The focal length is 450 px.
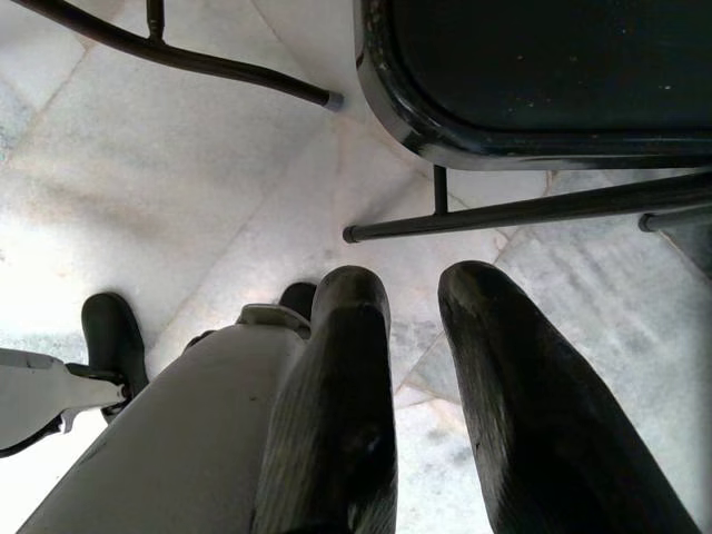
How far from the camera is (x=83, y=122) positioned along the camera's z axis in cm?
60.7

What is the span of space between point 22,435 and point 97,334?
217 millimetres

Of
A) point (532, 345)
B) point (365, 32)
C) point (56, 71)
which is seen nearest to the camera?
point (532, 345)

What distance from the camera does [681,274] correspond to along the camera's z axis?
2.172 ft

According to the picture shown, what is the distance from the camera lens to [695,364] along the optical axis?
670 millimetres

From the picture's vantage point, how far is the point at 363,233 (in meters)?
0.591

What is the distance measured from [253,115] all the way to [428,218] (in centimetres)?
29.8

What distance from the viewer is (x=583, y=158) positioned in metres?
0.234

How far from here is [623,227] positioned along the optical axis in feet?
2.148

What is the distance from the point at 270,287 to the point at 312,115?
0.246 m

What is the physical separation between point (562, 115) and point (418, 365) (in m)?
0.482

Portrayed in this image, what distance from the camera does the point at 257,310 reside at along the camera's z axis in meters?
0.335

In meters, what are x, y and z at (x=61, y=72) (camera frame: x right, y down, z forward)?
(-0.402, -0.258, 0.604)

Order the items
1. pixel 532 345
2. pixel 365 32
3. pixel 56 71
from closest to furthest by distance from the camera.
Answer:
pixel 532 345, pixel 365 32, pixel 56 71

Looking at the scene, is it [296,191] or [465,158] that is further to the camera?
[296,191]

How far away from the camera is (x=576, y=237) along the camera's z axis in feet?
2.139

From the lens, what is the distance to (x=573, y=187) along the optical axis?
0.651 meters

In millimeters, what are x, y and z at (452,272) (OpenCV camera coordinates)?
(21, 2, 99)

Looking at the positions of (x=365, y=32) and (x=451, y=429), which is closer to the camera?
(x=365, y=32)

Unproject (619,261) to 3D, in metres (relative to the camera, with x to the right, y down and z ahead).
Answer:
(0.386, -0.001, 0.657)

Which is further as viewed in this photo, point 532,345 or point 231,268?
point 231,268

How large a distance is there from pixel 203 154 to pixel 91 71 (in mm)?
186

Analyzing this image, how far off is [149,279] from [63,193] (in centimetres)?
16.6
